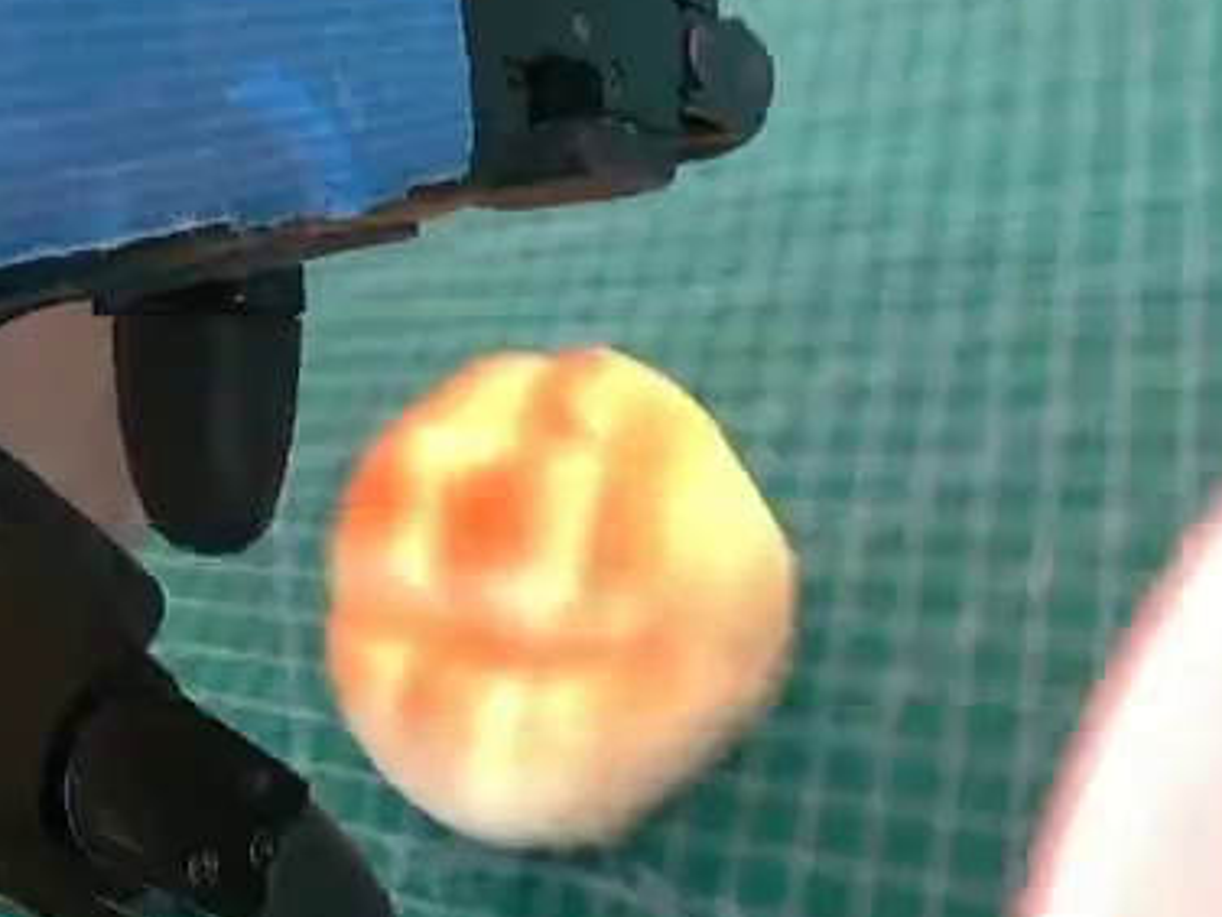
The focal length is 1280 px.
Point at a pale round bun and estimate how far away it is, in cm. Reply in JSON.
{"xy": [567, 580], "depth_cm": 18.5}
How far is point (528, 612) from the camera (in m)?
0.186
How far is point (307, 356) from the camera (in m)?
0.306
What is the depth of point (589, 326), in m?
0.270
